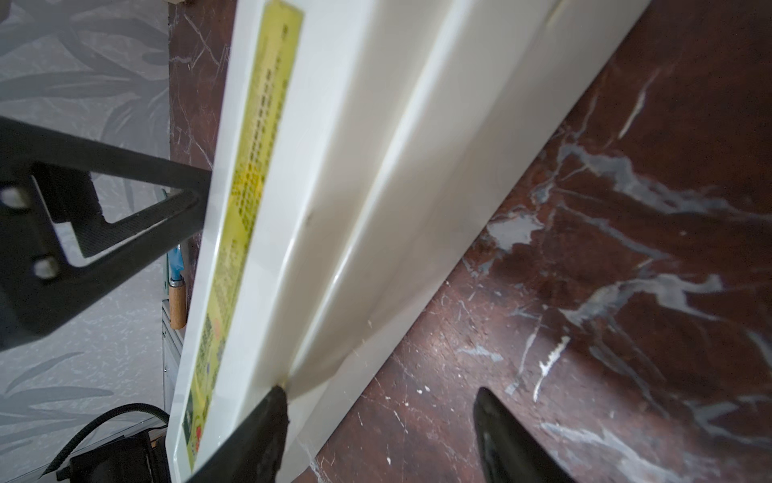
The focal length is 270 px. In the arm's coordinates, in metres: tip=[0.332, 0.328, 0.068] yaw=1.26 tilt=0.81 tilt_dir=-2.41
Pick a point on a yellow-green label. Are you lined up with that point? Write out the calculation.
Yellow-green label: at (282, 17)
Spot straight below the gripper: (464, 343)
Gap right in the picture ≈ -0.006 m
Gap up in the picture ≈ 0.102 m
Picture right, in the arm's axes = (cos(yaw), sin(yaw)) = (cos(1.26), sin(1.26)) = (0.306, 0.952)
Picture up, in the arm's axes = (-sin(yaw), cos(yaw)) = (-0.952, 0.306)
Move = gap right × picture right + gap up × picture up = -0.006 × (0.306, 0.952) + 0.102 × (-0.952, 0.306) = (-0.099, 0.025) m
Goal = tip + move = (0.332, 0.328) + (-0.099, 0.025) = (0.233, 0.353) m
Length of the move = √((-0.099)² + 0.025²) = 0.102 m
Lined up (within 0.02 m)? 0.102 ≥ 0.02, so no
